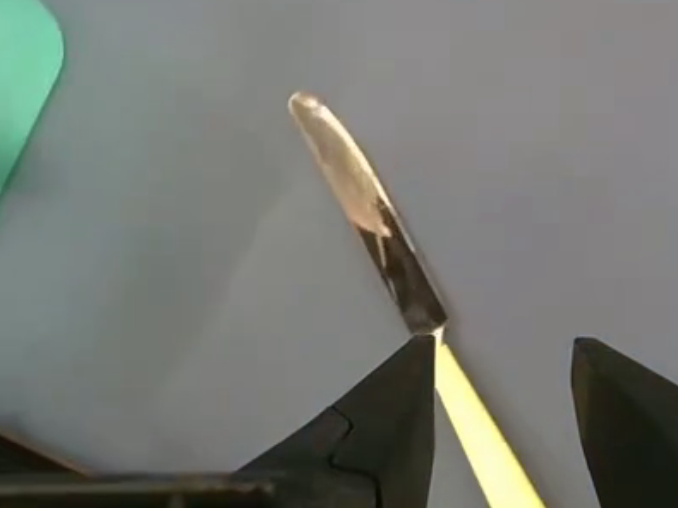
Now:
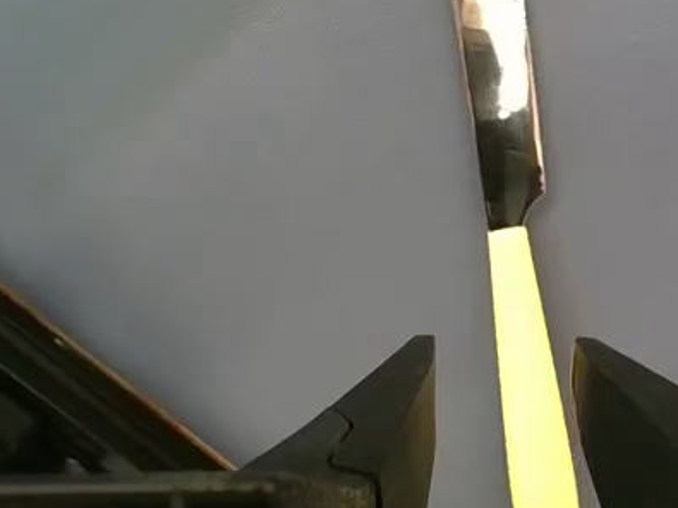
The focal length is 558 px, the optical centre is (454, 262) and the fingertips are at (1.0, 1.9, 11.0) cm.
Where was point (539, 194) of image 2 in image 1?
[445, 318]
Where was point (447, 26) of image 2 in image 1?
[348, 230]
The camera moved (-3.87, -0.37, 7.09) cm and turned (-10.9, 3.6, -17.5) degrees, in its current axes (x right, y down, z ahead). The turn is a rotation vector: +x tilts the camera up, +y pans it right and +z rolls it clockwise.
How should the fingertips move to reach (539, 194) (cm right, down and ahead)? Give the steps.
Match in image 1: (445, 318)
Lens distortion: small
Without the rotation = (445, 318) rotated by (10.9, -3.6, 17.5) degrees = (410, 202)
Parallax in x = 410 - 539 = -129 px
Pixels from centre = 410 - 454 = -44 px
Depth = (focal length · move right - pixels from centre · move ahead) / parallax = (558 · (-3.87) - (-44) · 7.09) / (-129) = (-2159.46 - (-311.96)) / (-129) = -1847.5 / (-129) = 14.3 cm
Right of the camera = (x - centre x) · depth / focal length = (539 - 454) · 14.3 / 558 = 2.2 cm
Down from the camera = (y - centre y) · depth / focal length = (194 - 262) · 14.3 / 558 = -1.7 cm
Offset = (right, down, depth) - fingertips = (2.2, -1.7, 14.3) - (1.0, 1.9, 11.0) = (1.2, -3.6, 3.3) cm
Between the fingers? no
